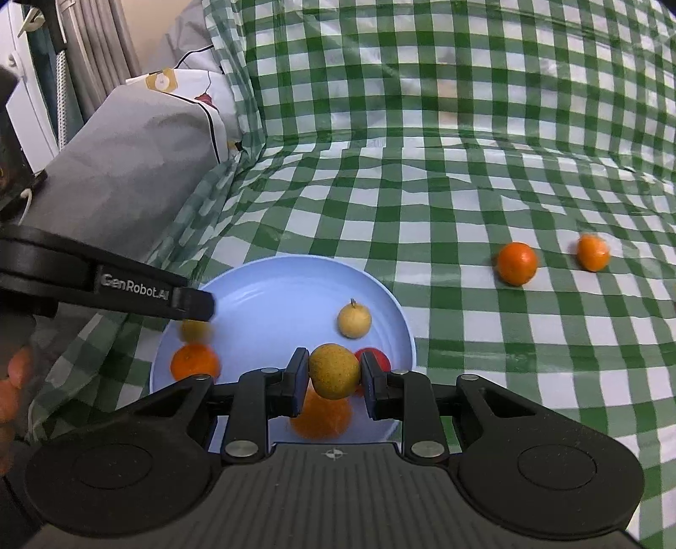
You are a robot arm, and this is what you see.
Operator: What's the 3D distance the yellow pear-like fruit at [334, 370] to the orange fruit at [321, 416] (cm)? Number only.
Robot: 6.2
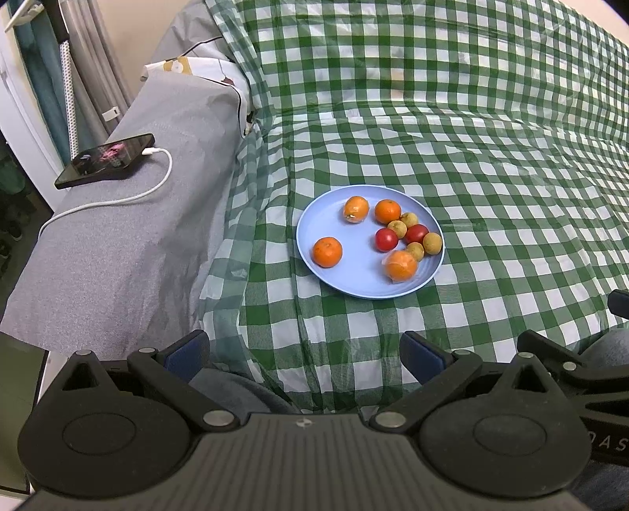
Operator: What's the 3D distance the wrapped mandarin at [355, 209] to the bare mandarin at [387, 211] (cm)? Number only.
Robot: 4.5
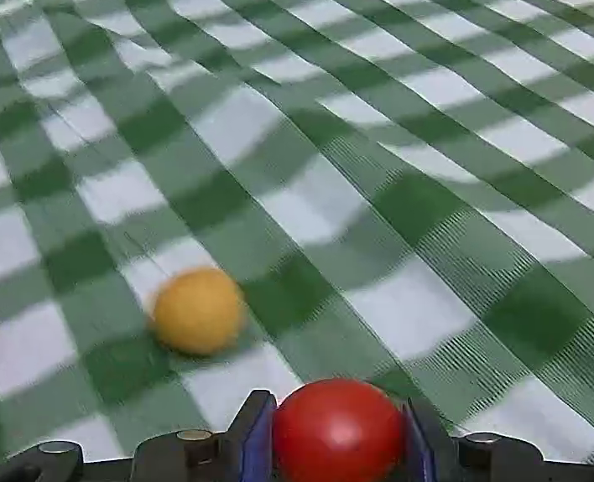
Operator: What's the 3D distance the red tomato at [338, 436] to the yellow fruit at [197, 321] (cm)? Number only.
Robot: 7.1
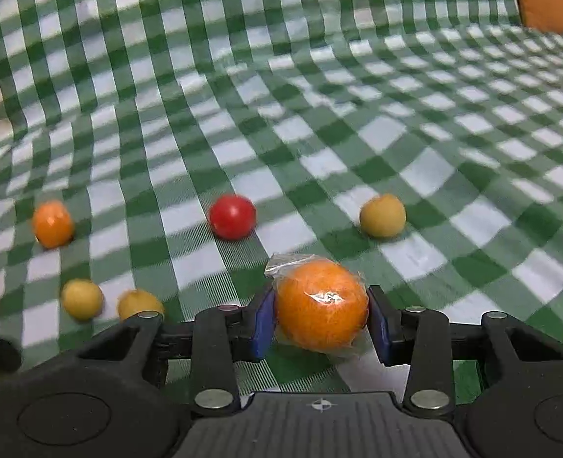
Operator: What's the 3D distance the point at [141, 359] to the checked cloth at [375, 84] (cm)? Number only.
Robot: 41.0
